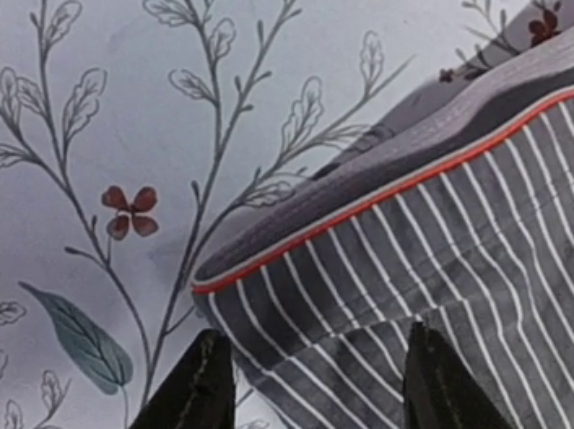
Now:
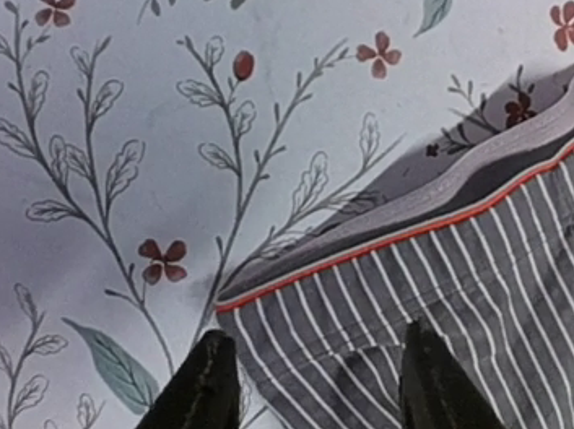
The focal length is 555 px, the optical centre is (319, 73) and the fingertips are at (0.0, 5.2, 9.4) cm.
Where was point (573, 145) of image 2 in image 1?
out of view
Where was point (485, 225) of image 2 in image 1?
[502, 162]
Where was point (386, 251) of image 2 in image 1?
[390, 203]
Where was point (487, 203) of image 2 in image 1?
[501, 134]
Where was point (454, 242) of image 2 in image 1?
[469, 185]
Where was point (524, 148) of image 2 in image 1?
[546, 73]
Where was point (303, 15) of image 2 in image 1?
out of view
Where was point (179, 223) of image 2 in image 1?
[148, 165]
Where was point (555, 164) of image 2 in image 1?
out of view
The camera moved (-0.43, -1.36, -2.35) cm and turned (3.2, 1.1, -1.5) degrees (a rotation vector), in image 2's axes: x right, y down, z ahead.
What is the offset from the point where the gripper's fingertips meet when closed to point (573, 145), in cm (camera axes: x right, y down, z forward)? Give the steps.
Match in image 1: out of view, so can't triangulate
Estimated depth ≈ 15.1 cm
Right of the camera ≈ 7.5 cm
Down from the camera ≈ 2.1 cm
From the fingertips = (right, down, depth) - fingertips = (7.5, 2.1, 15.1) - (0.0, 5.2, 9.4) = (7.5, -3.1, 5.7) cm
Between the fingers? no
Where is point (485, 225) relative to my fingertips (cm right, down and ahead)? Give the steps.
Match in image 1: (502, 162)
Lens distortion: too large to triangulate
Estimated depth ≈ 14.7 cm
Right of the camera ≈ 4.7 cm
Down from the camera ≈ 4.3 cm
From the fingertips = (right, down, depth) - fingertips = (4.7, 4.3, 14.7) - (0.0, 5.2, 9.4) = (4.7, -0.9, 5.3) cm
Between the fingers? no
